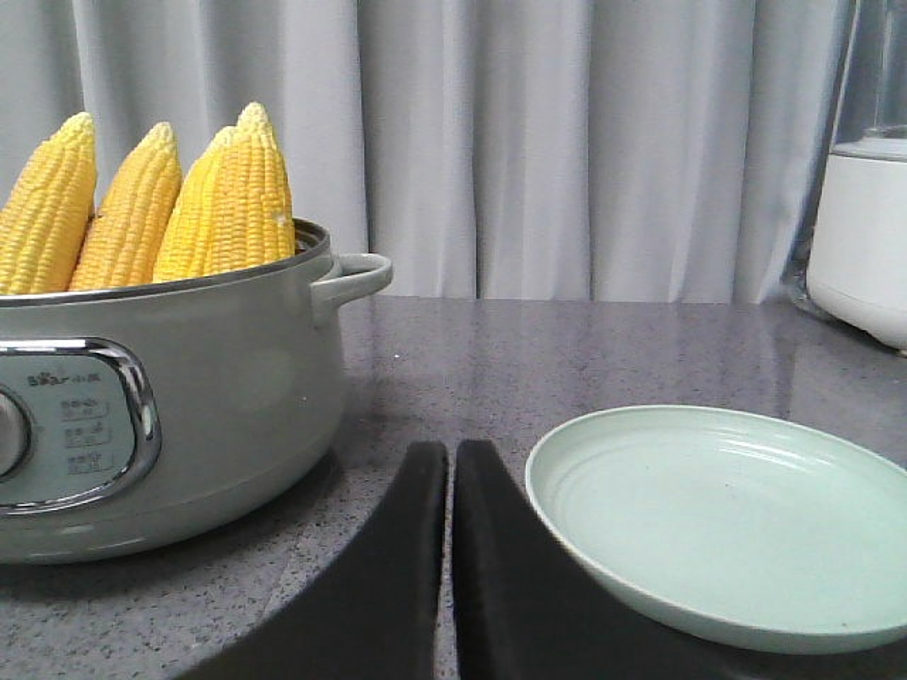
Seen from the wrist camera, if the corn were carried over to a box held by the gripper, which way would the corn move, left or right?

right

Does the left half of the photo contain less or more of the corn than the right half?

more

